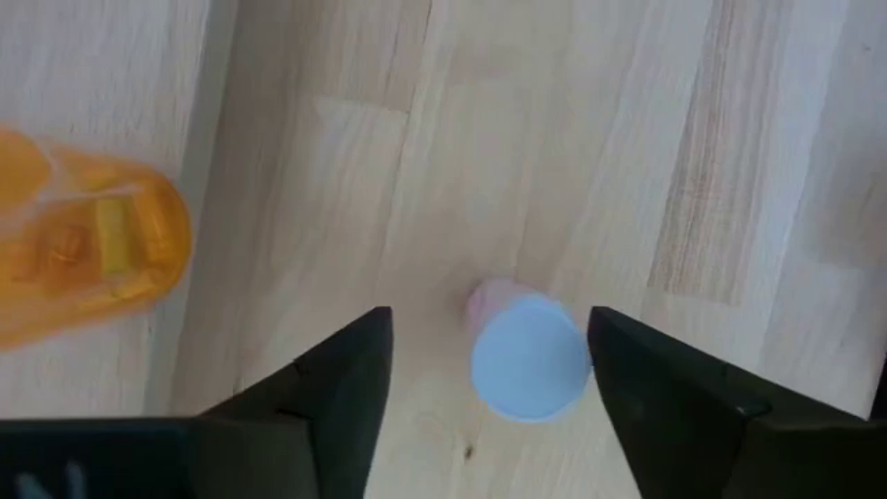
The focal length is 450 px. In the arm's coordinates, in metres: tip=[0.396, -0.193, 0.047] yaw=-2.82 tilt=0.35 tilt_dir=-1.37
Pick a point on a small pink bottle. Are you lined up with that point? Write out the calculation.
Small pink bottle: at (527, 356)
Spot straight below the gripper: (489, 332)
Error right in the image ~ 0.007 m
Error up in the image ~ -0.003 m
Image right, in the arm's axes = (cos(yaw), sin(yaw)) = (cos(-2.82), sin(-2.82)) = (-0.949, -0.316)
Image up, in the arm's axes = (-sin(yaw), cos(yaw)) = (0.316, -0.949)
Move = error right * image right + error up * image up = 0.007 * (-0.949, -0.316) + (-0.003) * (0.316, -0.949) = (-0.008, 0.001) m
New position = tip + move = (0.396, -0.193) + (-0.008, 0.001) = (0.388, -0.192) m
Length of the move = sqrt((-0.008)**2 + 0.001**2) = 0.008 m
Lined up (within 0.02 m)? 0.008 < 0.02, so yes
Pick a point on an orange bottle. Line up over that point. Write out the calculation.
Orange bottle: at (83, 257)
Spot straight below the gripper: (489, 332)
Error right in the image ~ -0.086 m
Error up in the image ~ 0.018 m
Image right, in the arm's axes = (cos(yaw), sin(yaw)) = (cos(-2.82), sin(-2.82)) = (-0.949, -0.316)
Image up, in the arm's axes = (-sin(yaw), cos(yaw)) = (0.316, -0.949)
Move = error right * image right + error up * image up = -0.086 * (-0.949, -0.316) + 0.018 * (0.316, -0.949) = (0.087, 0.010) m
New position = tip + move = (0.396, -0.193) + (0.087, 0.010) = (0.483, -0.183) m
Length of the move = sqrt(0.087**2 + 0.010**2) = 0.088 m
Lined up already (within 0.02 m)? 0.088 >= 0.02, so no
